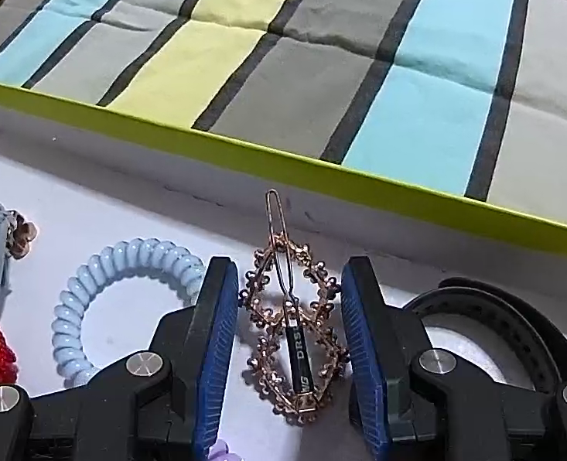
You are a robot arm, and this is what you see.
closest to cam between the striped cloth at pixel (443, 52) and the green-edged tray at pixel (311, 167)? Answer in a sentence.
Of the green-edged tray at pixel (311, 167) and the striped cloth at pixel (443, 52), the one nearer the lens is the green-edged tray.
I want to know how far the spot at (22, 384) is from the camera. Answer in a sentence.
The distance between the lens and the spot at (22, 384) is 0.131 metres.
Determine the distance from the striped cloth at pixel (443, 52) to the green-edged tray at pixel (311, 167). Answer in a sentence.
Between the striped cloth at pixel (443, 52) and the green-edged tray at pixel (311, 167), the distance is 0.097 metres.
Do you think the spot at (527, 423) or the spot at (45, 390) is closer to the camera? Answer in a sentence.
Of the spot at (527, 423) and the spot at (45, 390), nearest the camera position is the spot at (527, 423).
